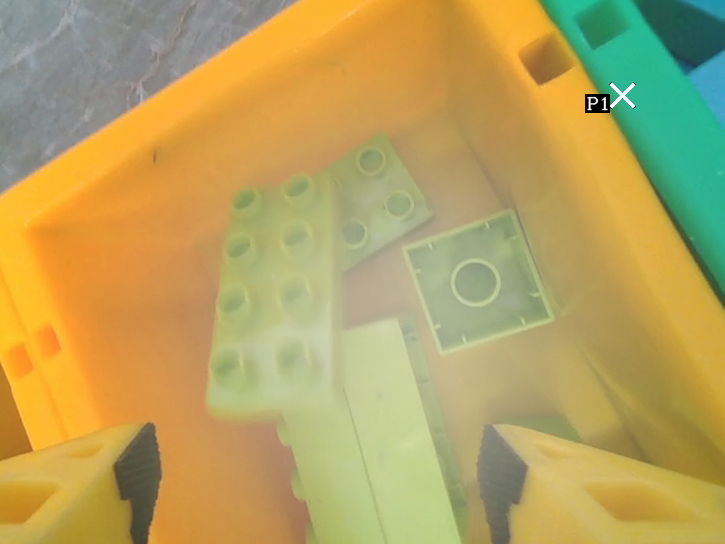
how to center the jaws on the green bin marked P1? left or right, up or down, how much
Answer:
right by 49 mm / up by 61 mm
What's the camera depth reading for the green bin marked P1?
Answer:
80 mm
